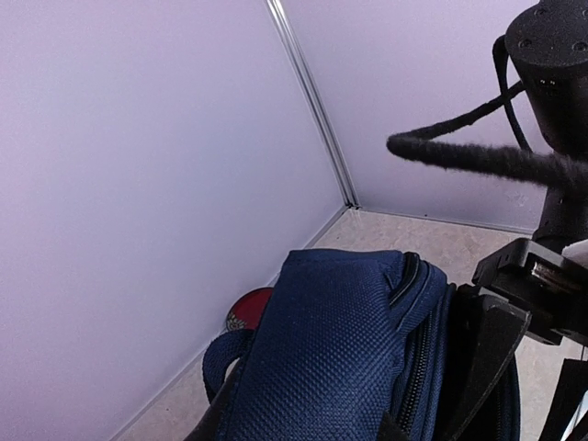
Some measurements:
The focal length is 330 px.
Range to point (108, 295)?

56.6 centimetres

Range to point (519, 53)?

10.3 centimetres

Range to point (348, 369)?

7.0 centimetres

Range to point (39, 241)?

46.5 centimetres

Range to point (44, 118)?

44.2 centimetres

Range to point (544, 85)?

10.0 centimetres

